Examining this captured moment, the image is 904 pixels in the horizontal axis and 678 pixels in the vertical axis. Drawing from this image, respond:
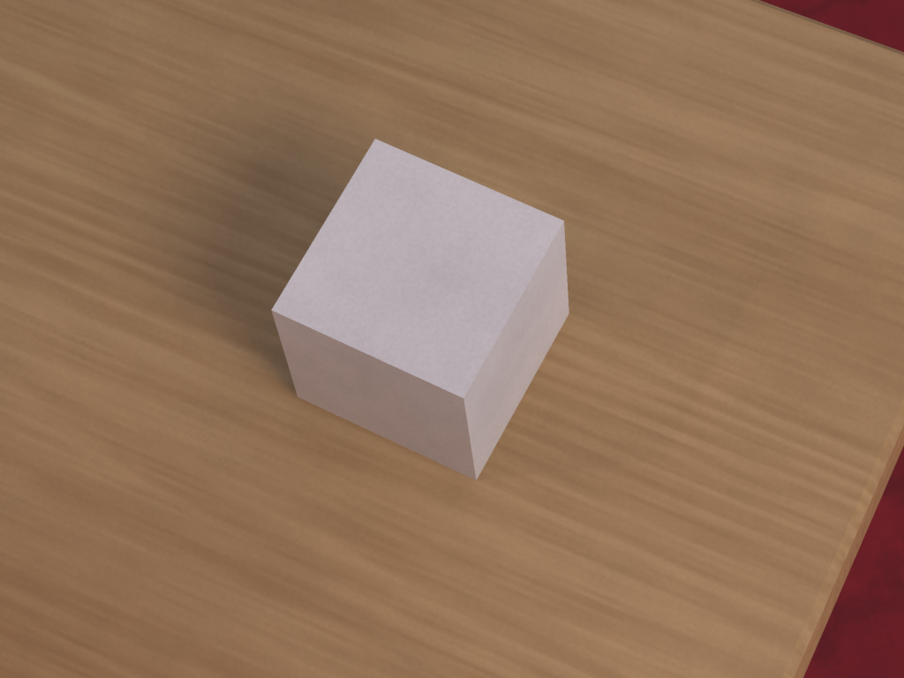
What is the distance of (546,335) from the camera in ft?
1.64

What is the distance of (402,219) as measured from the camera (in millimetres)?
475

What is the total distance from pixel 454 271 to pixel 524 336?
22 millimetres

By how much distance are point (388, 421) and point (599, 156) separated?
0.252ft

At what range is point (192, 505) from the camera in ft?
1.63

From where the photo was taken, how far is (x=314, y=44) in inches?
21.26

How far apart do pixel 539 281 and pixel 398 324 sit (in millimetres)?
29

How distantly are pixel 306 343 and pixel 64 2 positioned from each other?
0.12 m

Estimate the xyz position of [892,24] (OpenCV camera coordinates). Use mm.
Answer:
(284, -203, 1626)

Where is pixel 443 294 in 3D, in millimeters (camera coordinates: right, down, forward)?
(-2, -8, 468)

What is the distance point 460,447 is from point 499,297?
0.03m

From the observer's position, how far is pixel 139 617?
488 millimetres

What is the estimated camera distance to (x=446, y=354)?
1.517 feet

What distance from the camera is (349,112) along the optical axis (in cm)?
53.2

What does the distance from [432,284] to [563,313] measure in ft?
0.15

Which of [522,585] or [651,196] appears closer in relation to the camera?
[522,585]

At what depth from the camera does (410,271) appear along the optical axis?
0.47m

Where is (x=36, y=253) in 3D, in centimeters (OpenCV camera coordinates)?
(-8.6, -1.8, 52.3)

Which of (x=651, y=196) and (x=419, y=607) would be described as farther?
(x=651, y=196)

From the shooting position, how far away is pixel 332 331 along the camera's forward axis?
0.47 metres

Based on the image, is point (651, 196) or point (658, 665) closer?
point (658, 665)
